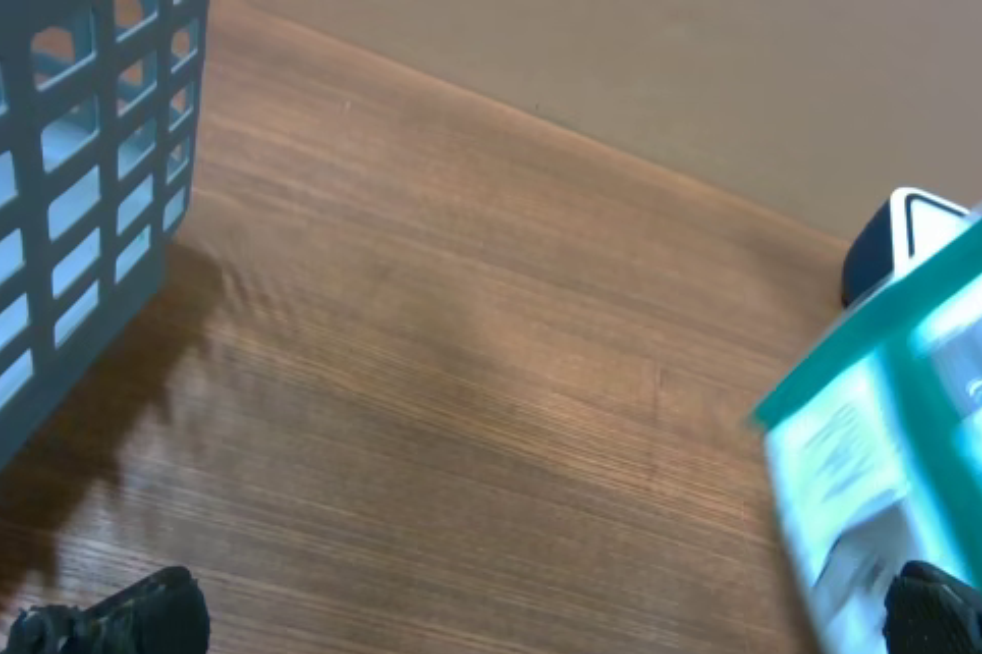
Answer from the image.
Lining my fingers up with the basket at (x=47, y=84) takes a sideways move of 12.1 cm to the left.
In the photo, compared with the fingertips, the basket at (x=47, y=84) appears higher.
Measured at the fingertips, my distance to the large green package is 19.7 cm.
